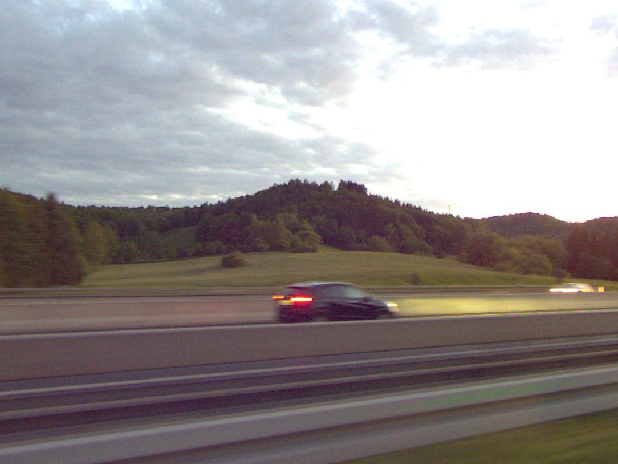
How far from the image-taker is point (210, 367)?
2818mm

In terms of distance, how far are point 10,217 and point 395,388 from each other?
82105 mm

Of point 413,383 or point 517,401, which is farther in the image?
point 413,383

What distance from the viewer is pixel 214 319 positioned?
1969cm

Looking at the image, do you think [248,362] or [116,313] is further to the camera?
[116,313]

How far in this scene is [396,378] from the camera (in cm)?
680

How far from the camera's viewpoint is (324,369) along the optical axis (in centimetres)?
342

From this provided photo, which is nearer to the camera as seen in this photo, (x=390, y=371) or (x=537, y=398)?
(x=537, y=398)

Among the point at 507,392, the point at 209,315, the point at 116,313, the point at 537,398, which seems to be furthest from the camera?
the point at 209,315

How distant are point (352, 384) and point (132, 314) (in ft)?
42.7

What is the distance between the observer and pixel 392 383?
22.6ft

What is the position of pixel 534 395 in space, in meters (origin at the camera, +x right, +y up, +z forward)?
(1.57, -1.10, 3.97)

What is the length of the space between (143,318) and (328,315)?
6.13 meters

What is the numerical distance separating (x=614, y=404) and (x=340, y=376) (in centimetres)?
319

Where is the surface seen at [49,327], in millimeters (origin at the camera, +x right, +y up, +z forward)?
(-7887, -2782, 16463)

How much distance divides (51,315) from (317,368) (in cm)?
1556

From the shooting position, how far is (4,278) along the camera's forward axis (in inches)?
2894

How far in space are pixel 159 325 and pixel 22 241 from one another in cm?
6887

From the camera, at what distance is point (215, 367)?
2.82m

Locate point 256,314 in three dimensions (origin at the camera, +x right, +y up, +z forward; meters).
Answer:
(-1.50, -2.26, 15.84)

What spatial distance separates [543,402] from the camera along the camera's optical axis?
163 inches

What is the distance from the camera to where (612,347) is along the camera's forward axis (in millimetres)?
10349

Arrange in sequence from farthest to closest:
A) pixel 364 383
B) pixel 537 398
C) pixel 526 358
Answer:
pixel 526 358 > pixel 364 383 > pixel 537 398
